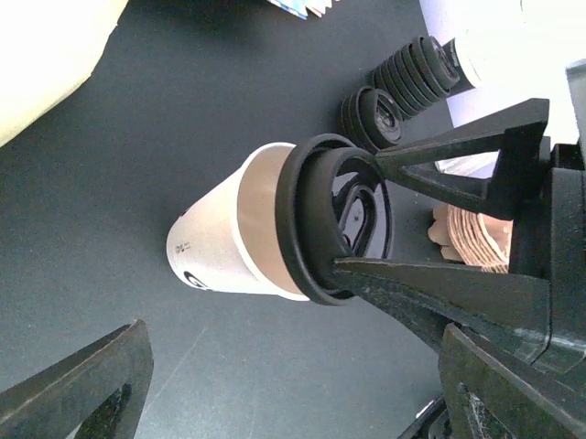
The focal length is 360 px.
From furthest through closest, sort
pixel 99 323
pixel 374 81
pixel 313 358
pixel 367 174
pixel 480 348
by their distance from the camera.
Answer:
pixel 374 81 > pixel 313 358 > pixel 99 323 > pixel 367 174 > pixel 480 348

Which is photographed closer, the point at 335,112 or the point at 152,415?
the point at 152,415

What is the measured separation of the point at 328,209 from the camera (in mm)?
154

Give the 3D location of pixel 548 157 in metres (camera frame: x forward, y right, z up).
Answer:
(0.160, 0.115, 0.029)

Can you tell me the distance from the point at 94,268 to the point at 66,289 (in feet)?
0.064

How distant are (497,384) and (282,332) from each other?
0.838 feet

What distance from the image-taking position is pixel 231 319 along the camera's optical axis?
28.0 cm

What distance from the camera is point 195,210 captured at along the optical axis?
220 mm

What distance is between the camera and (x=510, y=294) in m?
0.109

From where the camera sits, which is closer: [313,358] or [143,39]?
[143,39]

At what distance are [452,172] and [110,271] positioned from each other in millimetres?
530

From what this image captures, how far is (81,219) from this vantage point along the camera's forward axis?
0.224 meters

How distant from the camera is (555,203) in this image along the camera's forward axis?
124 millimetres

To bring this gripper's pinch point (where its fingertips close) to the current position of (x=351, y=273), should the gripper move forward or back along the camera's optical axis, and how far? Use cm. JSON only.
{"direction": "forward", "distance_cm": 5.4}

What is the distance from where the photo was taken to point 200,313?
0.867 feet

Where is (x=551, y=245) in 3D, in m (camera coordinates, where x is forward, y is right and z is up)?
(0.115, 0.083, -0.008)

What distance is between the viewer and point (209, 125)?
0.304 m

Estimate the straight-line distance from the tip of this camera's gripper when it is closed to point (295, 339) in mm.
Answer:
234

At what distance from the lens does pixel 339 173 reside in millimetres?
177

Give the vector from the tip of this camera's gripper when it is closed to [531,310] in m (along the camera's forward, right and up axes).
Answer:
(0.008, 0.068, 0.007)

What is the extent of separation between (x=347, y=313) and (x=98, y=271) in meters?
0.240

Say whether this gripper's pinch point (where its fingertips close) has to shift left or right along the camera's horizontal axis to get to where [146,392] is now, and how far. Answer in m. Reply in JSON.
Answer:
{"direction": "left", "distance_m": 0.040}

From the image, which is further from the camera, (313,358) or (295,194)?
(313,358)

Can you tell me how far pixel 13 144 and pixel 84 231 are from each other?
6.3 cm

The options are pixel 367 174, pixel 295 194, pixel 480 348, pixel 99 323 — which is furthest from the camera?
pixel 99 323

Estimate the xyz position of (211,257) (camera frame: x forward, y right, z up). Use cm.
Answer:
(20.0, -4.6, -2.0)

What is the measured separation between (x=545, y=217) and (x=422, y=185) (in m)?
0.069
